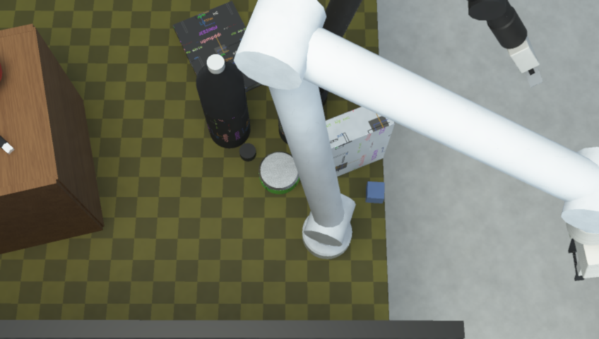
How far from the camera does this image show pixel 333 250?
1450 millimetres

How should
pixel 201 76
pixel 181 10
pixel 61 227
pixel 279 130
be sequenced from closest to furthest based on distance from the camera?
pixel 201 76 < pixel 61 227 < pixel 279 130 < pixel 181 10

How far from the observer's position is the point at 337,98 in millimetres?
1595

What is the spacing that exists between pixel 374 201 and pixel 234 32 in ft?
1.60

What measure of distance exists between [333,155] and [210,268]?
1.111ft

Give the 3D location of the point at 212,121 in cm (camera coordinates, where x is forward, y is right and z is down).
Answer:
(143.1, -16.9, -9.3)

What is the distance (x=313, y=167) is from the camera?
105.0cm

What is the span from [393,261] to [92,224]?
3.235 feet

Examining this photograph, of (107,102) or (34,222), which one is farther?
(107,102)

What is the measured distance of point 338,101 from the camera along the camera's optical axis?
1.59 metres

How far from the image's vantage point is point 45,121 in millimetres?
1235

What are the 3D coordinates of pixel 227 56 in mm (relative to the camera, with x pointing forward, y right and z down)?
(1606, -157, -248)

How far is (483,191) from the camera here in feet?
7.26

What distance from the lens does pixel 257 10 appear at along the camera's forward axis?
765mm

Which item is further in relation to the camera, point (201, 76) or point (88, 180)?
point (88, 180)

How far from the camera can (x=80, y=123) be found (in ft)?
4.93

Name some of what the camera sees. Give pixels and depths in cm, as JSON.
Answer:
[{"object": "cap", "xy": [247, 152], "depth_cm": 153.3}, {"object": "block", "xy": [375, 192], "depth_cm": 149.0}]

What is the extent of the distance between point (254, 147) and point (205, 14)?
0.34 m
